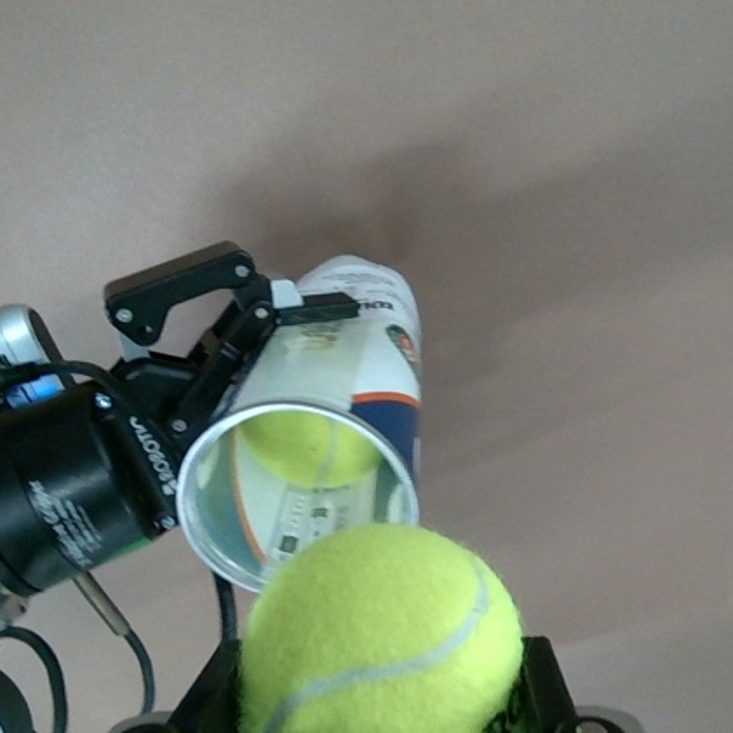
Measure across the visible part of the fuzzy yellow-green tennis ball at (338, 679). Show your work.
True size: about 5.5 cm
Endpoints: (242, 679), (519, 679)
Size in pixels = 519 - 242 = 277 px
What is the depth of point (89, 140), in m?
0.394
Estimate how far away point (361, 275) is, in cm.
34.0
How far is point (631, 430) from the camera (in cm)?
45.2
